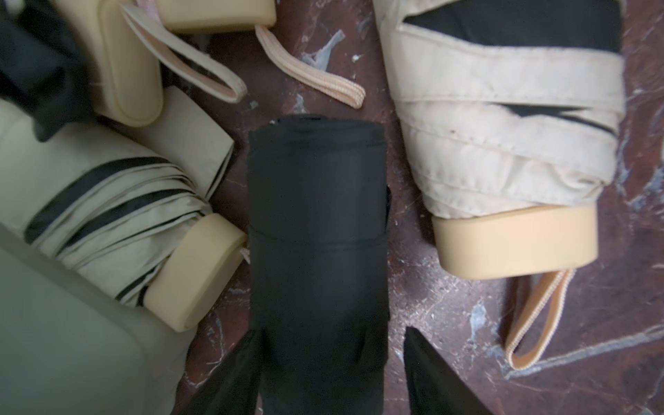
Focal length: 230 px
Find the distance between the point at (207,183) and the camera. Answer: 5.1 inches
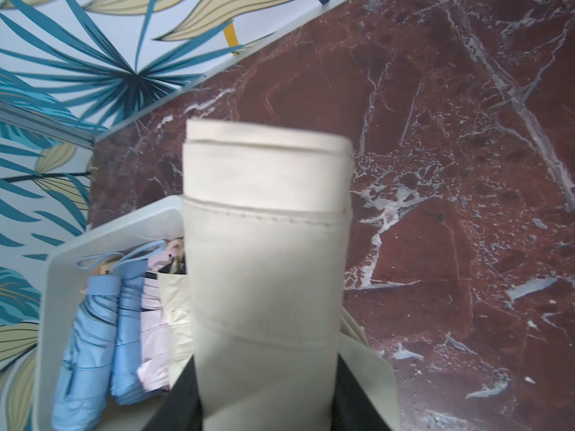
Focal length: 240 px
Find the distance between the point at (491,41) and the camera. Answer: 10.0 inches
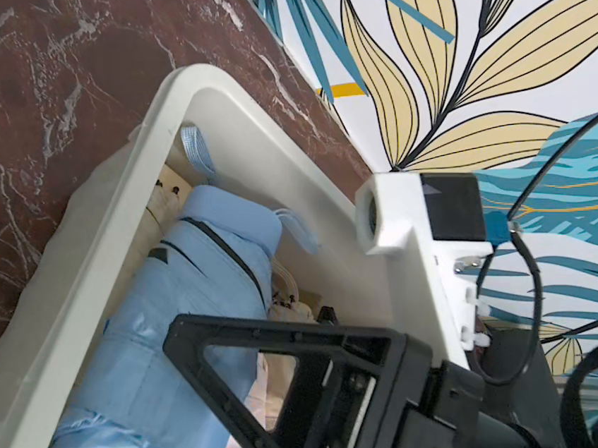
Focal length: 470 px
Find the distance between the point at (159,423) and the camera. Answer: 7.0 inches
